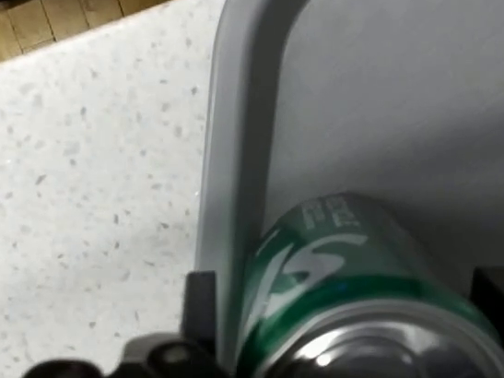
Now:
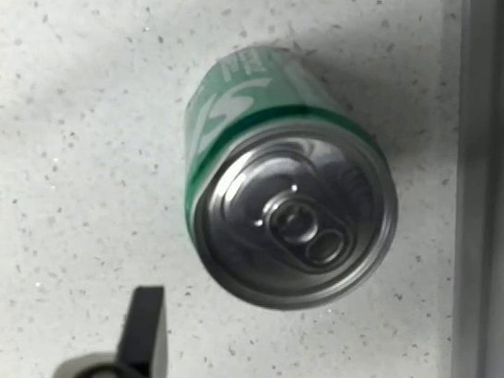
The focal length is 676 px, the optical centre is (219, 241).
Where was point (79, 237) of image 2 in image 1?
out of view
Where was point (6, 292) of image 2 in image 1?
out of view
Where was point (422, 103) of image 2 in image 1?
out of view
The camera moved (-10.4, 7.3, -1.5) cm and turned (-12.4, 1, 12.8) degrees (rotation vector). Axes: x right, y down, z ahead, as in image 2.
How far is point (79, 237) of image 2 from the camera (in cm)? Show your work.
Same point in image 1: out of view, so can't triangulate
Depth by eye ~ 29.2 cm
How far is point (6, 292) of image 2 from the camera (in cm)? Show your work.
Same point in image 1: out of view, so can't triangulate
Depth by eye ~ 30.1 cm
